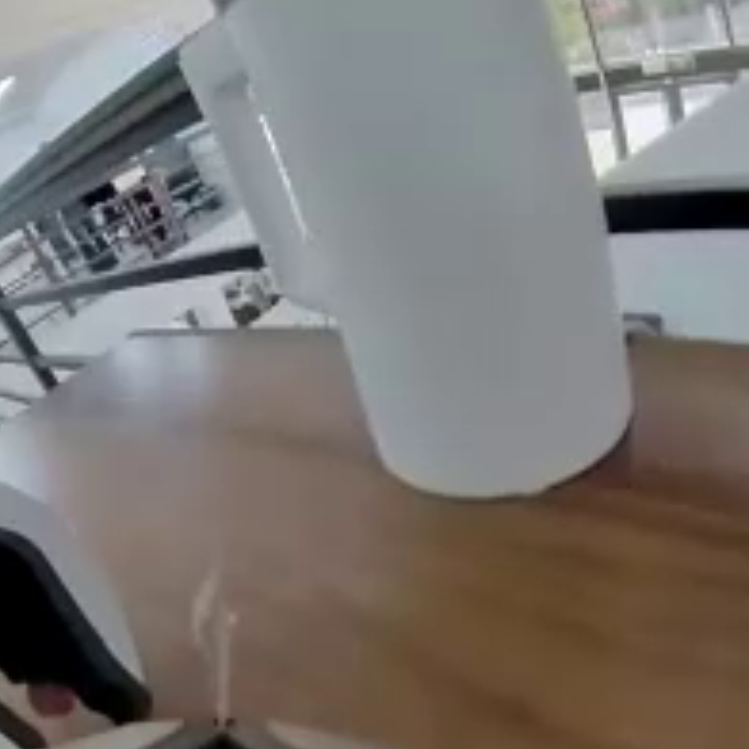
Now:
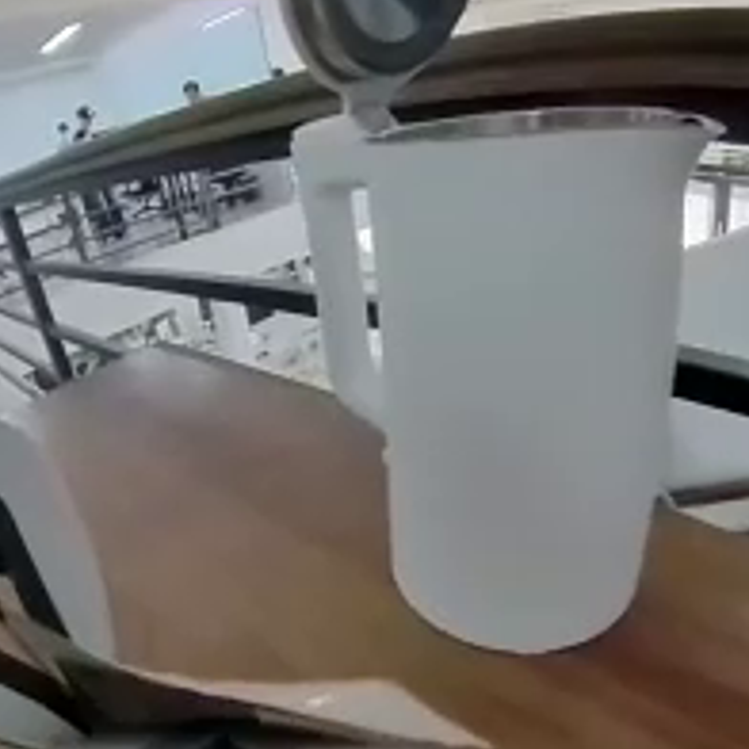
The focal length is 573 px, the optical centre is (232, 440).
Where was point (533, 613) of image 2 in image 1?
[531, 452]
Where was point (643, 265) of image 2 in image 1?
[520, 52]
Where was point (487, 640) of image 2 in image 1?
[490, 490]
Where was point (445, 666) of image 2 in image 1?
[447, 526]
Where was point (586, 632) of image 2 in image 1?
[591, 456]
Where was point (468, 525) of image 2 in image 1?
[426, 361]
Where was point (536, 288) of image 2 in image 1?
[409, 83]
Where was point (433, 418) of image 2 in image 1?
[359, 255]
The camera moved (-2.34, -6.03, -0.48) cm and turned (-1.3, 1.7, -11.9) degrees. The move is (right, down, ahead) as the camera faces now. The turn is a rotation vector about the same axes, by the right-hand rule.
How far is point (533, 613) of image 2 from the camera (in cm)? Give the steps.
Same point in image 1: (531, 452)
Lens distortion: too large to triangulate
Depth by eye ≈ 25.2 cm
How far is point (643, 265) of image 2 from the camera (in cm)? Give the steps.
Same point in image 1: (520, 52)
Lens distortion: too large to triangulate
Depth by eye ≈ 16.9 cm
